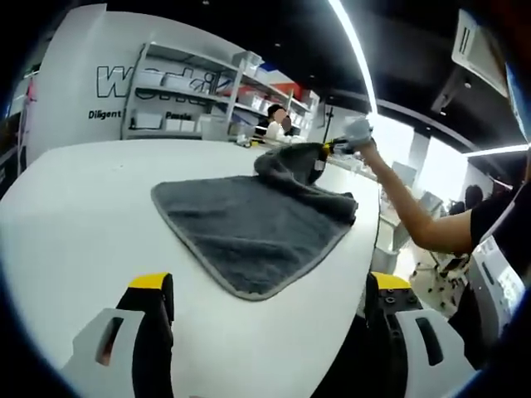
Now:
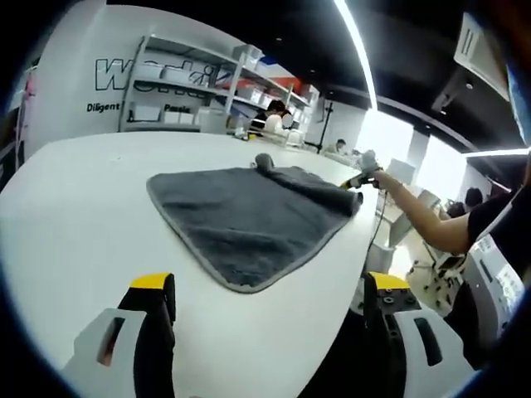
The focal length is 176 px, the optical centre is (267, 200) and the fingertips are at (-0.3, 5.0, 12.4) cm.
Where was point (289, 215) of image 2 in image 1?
[293, 223]
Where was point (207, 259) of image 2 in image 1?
[215, 267]
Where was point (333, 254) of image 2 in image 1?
[338, 260]
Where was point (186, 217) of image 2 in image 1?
[191, 226]
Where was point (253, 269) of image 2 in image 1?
[261, 276]
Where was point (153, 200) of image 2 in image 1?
[157, 208]
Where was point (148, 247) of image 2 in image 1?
[154, 256]
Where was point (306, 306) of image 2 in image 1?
[314, 312]
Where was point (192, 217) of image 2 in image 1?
[197, 226]
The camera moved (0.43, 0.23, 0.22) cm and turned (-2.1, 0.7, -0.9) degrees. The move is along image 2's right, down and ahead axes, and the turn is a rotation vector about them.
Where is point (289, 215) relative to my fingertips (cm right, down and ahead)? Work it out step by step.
Same point in image 1: (293, 223)
Lens distortion: small
Corrected for the turn = (293, 223) rotated by (2.1, -0.7, 0.9) degrees = (290, 217)
Shift in y = 217 - 215 = 2 px, too small to triangulate
Depth ≈ 31.5 cm
Right of the camera = (x - centre x) * depth / focal length = (289 - 267) * 31.5 / 176 = 3.9 cm
Down from the camera = (y - centre y) * depth / focal length = (215 - 200) * 31.5 / 176 = 2.7 cm
Offset = (right, down, depth) - fingertips = (3.9, 2.7, 31.5) - (-0.3, 5.0, 12.4) = (4.2, -2.3, 19.1) cm
Between the fingers? no
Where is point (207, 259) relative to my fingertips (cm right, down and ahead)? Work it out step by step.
Same point in image 1: (215, 267)
Lens distortion: small
Corrected for the turn = (215, 267) rotated by (2.1, -0.7, 0.9) degrees = (212, 259)
Shift in x = 212 - 207 = 5 px, too small to triangulate
Depth ≈ 17.2 cm
Right of the camera ≈ -6.4 cm
Down from the camera ≈ 6.2 cm
Offset = (right, down, depth) - fingertips = (-6.4, 6.2, 17.2) - (-0.3, 5.0, 12.4) = (-6.1, 1.2, 4.8) cm
Between the fingers? no
